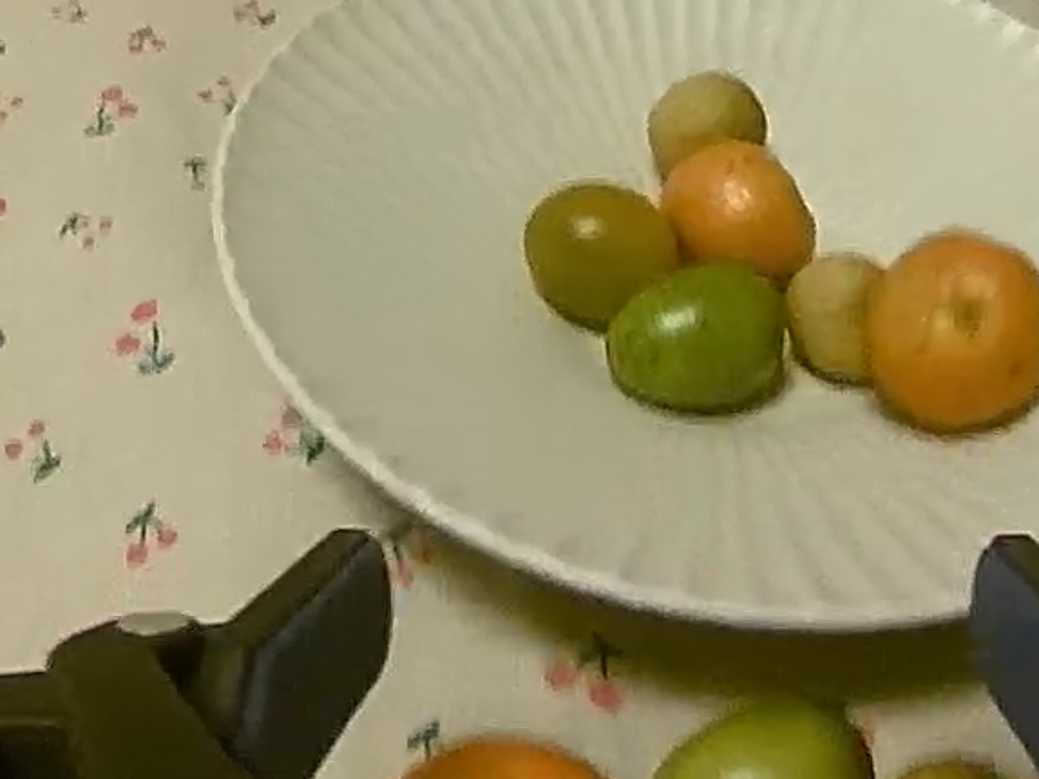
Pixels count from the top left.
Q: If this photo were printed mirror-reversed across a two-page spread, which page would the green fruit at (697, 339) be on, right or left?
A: Left.
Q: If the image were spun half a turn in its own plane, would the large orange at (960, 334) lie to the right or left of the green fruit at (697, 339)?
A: Left.
